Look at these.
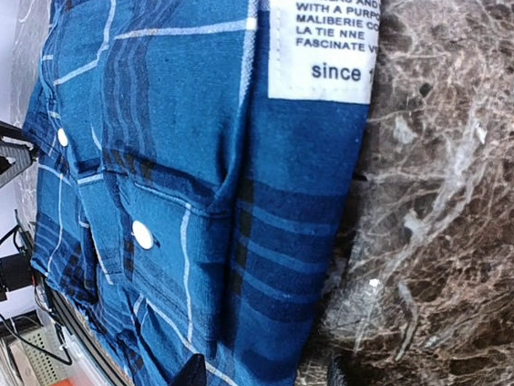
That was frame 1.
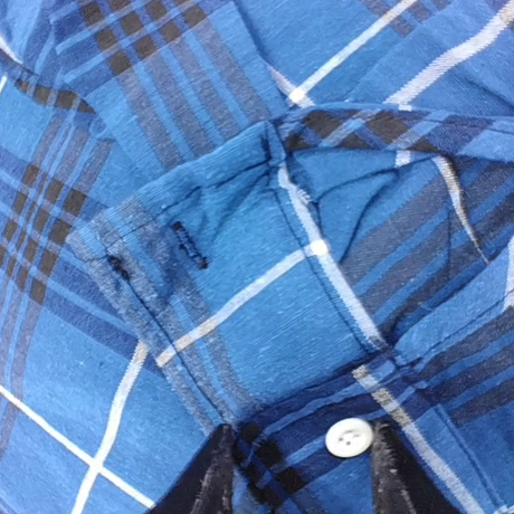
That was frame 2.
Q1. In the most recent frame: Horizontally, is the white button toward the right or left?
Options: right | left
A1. right

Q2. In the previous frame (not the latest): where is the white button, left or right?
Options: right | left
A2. left

